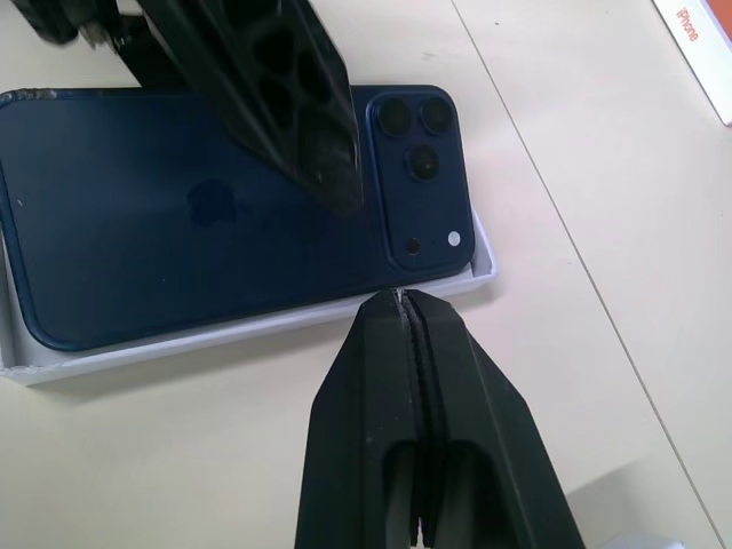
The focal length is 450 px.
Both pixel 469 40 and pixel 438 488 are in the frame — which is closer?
pixel 438 488

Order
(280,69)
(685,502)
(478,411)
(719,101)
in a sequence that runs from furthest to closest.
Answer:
(719,101), (685,502), (280,69), (478,411)

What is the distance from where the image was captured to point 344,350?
0.240 feet

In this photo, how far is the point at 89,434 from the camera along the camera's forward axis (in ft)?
0.44

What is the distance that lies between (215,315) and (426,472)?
0.10 meters

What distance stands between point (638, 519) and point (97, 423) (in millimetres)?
221

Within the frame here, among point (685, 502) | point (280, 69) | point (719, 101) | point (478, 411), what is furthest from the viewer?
point (719, 101)

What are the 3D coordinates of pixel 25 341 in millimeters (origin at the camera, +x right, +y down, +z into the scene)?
(-97, 20, 129)

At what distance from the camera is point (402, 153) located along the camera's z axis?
7.01 inches

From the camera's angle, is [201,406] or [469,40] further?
[469,40]

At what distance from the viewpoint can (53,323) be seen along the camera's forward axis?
0.13m

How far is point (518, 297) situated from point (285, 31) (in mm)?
169

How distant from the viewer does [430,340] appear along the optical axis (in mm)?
71

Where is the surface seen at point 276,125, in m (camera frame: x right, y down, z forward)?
(-0.017, -0.030, 0.092)

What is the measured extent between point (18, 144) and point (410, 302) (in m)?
0.12

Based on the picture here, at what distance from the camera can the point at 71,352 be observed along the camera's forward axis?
0.434ft

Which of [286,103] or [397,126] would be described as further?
[397,126]

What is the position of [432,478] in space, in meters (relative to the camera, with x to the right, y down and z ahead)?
(0.010, 0.028, 0.061)

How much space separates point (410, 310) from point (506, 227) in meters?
0.17

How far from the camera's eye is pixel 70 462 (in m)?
0.13

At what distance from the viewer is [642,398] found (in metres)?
0.22

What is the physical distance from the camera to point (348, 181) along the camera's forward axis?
113mm

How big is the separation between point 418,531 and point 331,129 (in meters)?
0.08
